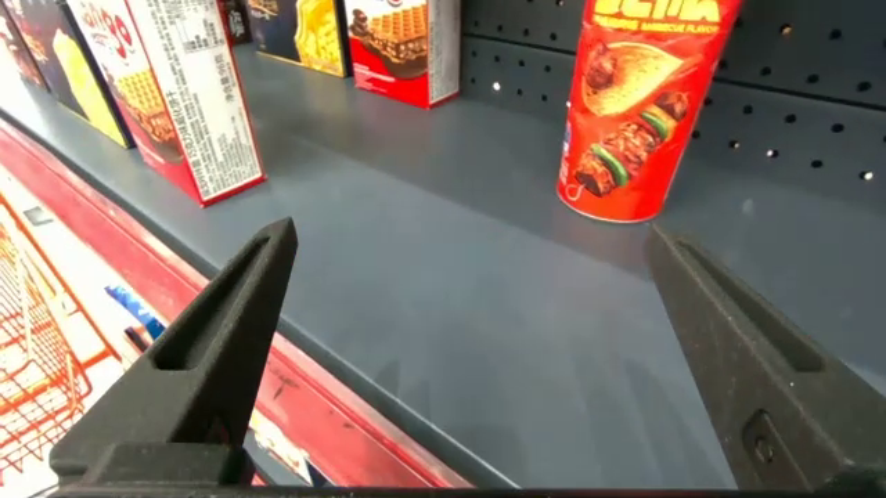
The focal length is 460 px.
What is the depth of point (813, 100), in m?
0.326
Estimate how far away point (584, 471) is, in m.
0.183
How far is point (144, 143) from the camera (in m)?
0.332
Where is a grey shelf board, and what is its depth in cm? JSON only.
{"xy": [457, 332], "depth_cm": 23.7}
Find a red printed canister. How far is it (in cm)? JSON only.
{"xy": [637, 111], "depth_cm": 26.0}
